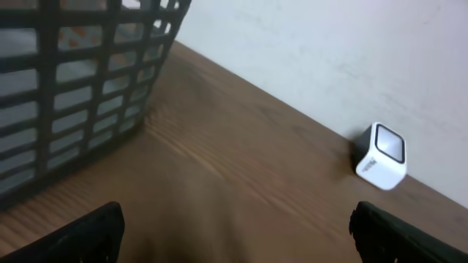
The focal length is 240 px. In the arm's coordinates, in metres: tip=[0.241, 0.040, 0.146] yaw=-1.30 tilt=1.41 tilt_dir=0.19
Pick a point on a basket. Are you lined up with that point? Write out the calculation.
Basket: at (85, 47)
Where the gripper would land if it went straight down: below the picture
Gap right in the picture ≈ -0.095 m
Gap up in the picture ≈ 0.083 m
Picture right, in the arm's axes = (cos(yaw), sin(yaw)) = (cos(-1.30), sin(-1.30)) = (0.267, -0.964)
Picture up, in the arm's axes = (-sin(yaw), cos(yaw)) = (0.964, 0.267)
Move = gap right × picture right + gap up × picture up = -0.095 × (0.267, -0.964) + 0.083 × (0.964, 0.267) = (0.055, 0.114) m
Target = tip + move = (0.241, 0.040) + (0.055, 0.114) = (0.296, 0.154) m
Length of the move = √(0.055² + 0.114²) = 0.127 m
Lined up (within 0.02 m)? 0.127 ≥ 0.02, so no
